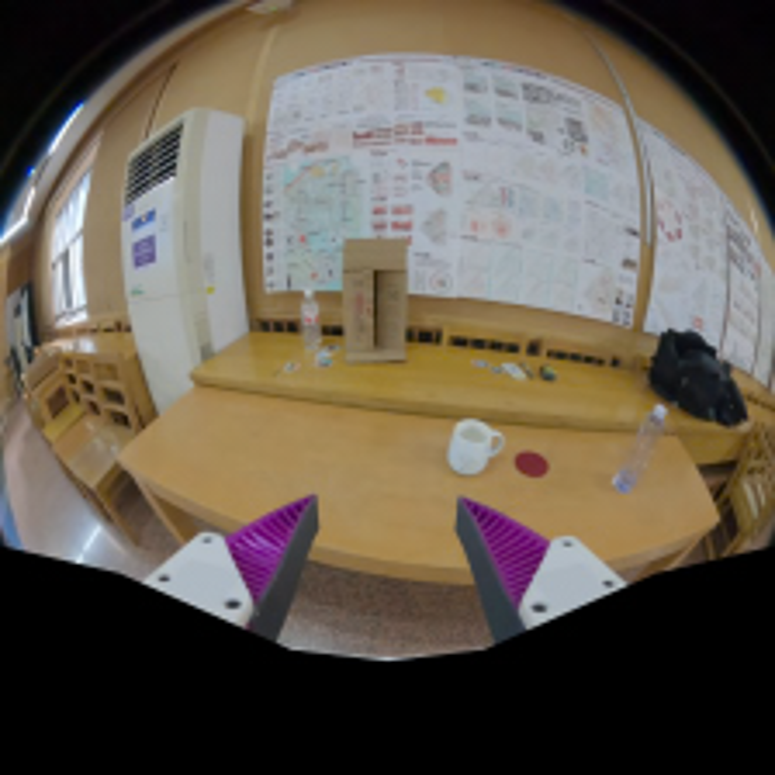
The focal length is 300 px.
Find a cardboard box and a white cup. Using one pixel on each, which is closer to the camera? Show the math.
Cardboard box: pixel (375, 302), depth ≈ 104.9 cm
White cup: pixel (472, 448), depth ≈ 58.6 cm
Depths: 58.6 < 104.9
Closer to the camera: white cup
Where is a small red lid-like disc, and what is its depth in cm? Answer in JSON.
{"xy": [534, 458], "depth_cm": 67.4}
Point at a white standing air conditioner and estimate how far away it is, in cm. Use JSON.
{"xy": [174, 236], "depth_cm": 78.0}
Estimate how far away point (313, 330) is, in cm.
106.7
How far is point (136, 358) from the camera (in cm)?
110.5
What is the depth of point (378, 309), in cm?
106.0
